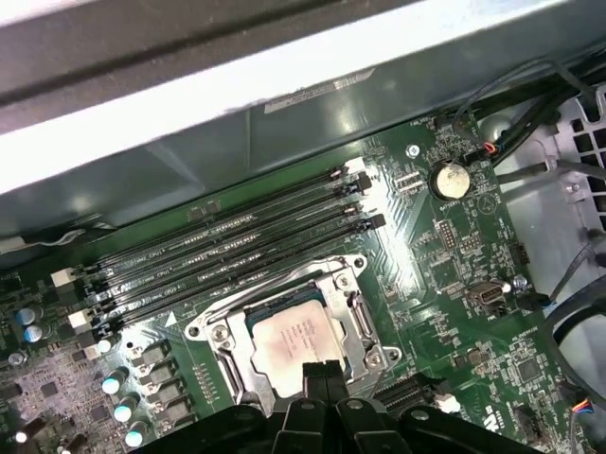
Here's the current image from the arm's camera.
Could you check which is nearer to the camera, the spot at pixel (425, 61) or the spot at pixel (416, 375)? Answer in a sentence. The spot at pixel (425, 61) and the spot at pixel (416, 375) differ in depth, and the closer of them is the spot at pixel (425, 61).
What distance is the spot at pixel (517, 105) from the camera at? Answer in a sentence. The distance between the lens and the spot at pixel (517, 105) is 239 millimetres.
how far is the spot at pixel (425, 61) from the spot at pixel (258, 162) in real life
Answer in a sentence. A straight line from the spot at pixel (258, 162) to the spot at pixel (425, 61) would be 80 millimetres long.
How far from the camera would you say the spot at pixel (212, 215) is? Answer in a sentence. The picture puts the spot at pixel (212, 215) at a depth of 194 millimetres.
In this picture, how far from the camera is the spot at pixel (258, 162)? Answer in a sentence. In this image, the depth of the spot at pixel (258, 162) is roughly 164 millimetres.
